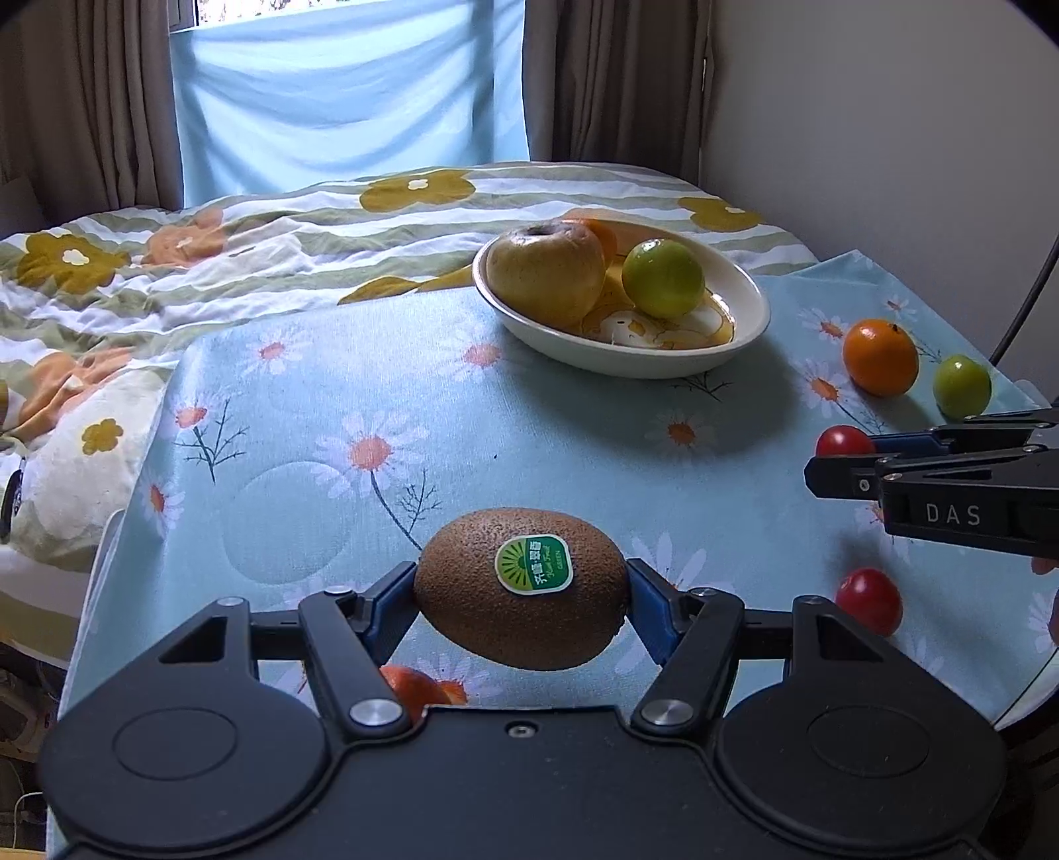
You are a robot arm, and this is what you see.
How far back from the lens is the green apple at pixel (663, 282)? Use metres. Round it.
0.29 m

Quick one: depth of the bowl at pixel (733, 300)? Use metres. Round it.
0.32 m

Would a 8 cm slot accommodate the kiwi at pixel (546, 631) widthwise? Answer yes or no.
yes

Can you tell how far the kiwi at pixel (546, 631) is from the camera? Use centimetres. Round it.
12 cm

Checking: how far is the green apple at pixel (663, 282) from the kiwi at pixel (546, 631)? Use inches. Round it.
10 in

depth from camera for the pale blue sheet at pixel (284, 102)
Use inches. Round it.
43 in

